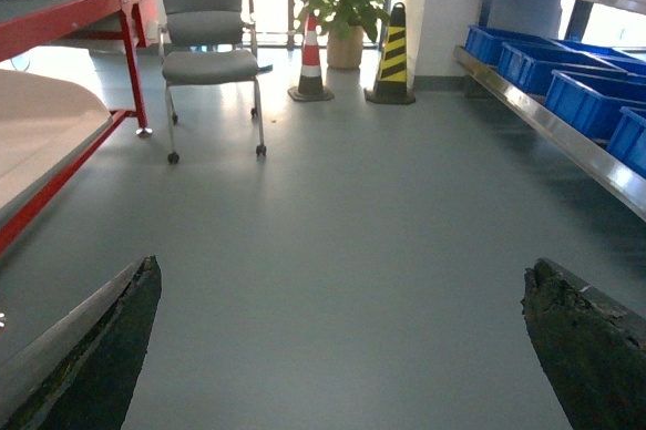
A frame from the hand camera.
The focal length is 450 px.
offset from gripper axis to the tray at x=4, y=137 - 22.2 cm to the left; 6.6 cm down.
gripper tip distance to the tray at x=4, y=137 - 31.0 cm.
